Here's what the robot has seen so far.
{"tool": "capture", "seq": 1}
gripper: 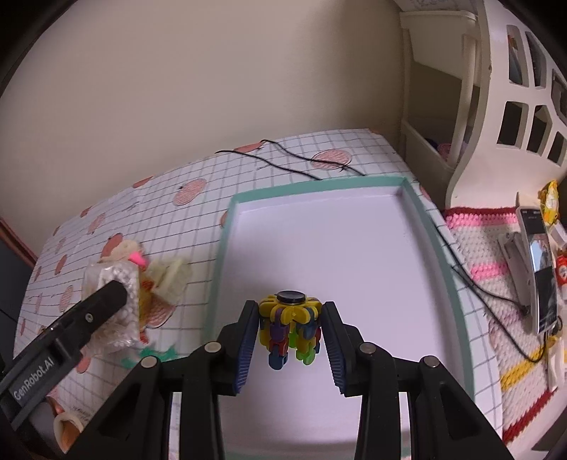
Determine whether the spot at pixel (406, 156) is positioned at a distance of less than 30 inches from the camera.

Yes

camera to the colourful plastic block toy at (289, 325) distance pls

4.4 inches

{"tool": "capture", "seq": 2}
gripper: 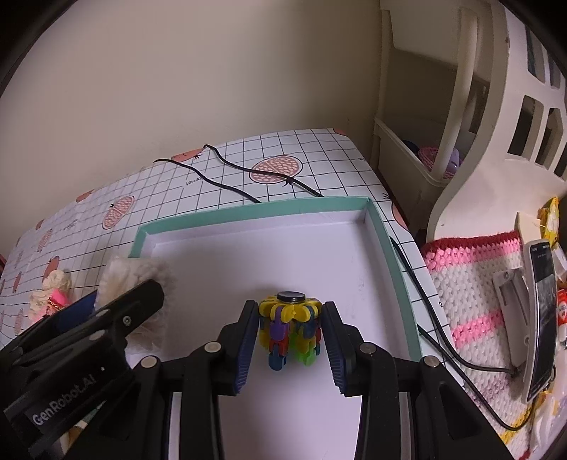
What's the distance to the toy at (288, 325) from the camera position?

4.5 inches

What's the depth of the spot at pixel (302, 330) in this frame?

4.6 inches

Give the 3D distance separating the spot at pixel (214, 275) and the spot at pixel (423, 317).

7.1 inches

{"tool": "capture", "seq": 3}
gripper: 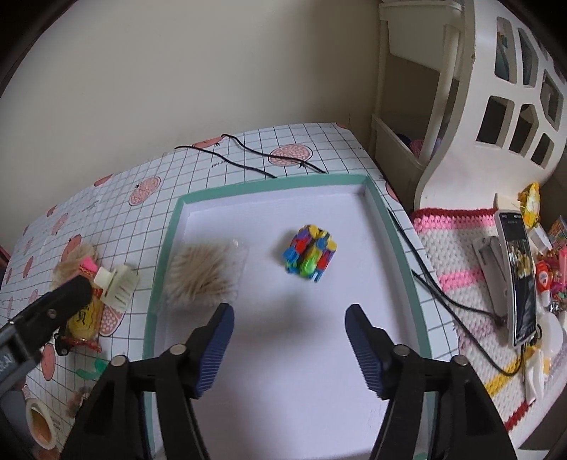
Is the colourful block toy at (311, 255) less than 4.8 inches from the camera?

No

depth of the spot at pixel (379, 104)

14.3 inches

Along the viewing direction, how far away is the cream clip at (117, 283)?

7.1 inches

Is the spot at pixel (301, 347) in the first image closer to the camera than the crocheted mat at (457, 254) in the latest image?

Yes

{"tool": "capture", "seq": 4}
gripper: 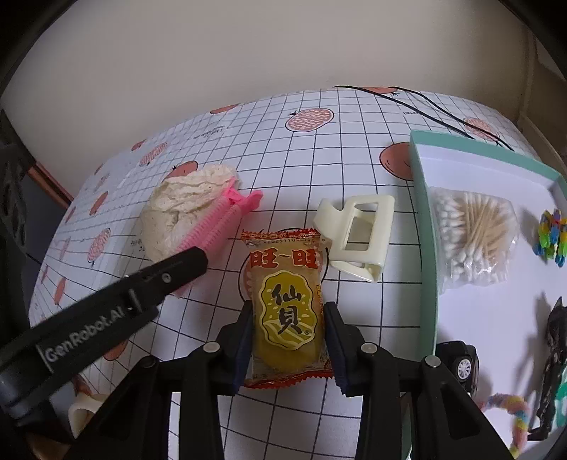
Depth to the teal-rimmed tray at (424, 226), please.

5.1 inches

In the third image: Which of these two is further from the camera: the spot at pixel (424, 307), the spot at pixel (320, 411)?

The spot at pixel (424, 307)

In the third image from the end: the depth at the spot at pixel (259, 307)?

4.7 inches

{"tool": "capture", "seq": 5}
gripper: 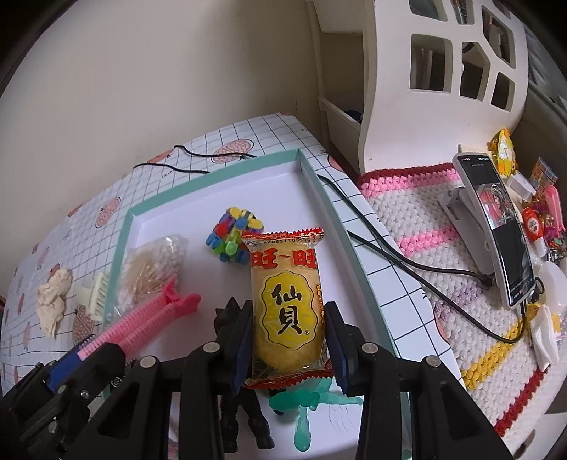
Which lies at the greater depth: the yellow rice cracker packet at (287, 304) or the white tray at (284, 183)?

The white tray

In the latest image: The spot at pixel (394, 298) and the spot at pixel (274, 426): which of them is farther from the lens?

The spot at pixel (394, 298)

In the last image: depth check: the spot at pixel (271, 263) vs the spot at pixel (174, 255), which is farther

The spot at pixel (174, 255)

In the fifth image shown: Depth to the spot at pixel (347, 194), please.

8.8 inches

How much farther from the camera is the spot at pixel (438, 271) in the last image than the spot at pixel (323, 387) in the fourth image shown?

1.9 inches

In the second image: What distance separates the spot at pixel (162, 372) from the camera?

2.5 inches

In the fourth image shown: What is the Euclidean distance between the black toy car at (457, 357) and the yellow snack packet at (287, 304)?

3.7 inches

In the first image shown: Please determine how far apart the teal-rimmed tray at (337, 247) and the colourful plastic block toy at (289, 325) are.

5.5 inches

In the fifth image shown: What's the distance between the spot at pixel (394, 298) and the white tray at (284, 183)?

6.5 inches

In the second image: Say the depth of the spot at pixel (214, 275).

7.2 inches

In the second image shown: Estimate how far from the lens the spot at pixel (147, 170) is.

12.7 inches

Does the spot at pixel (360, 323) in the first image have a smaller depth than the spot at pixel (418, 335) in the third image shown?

No

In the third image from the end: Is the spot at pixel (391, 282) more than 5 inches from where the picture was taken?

Yes

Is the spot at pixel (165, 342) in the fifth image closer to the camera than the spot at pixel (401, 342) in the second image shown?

No

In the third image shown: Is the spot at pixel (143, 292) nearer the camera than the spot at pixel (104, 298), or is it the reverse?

The spot at pixel (104, 298)

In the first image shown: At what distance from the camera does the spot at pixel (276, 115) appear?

16.0 inches

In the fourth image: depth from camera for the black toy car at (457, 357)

2.8 inches

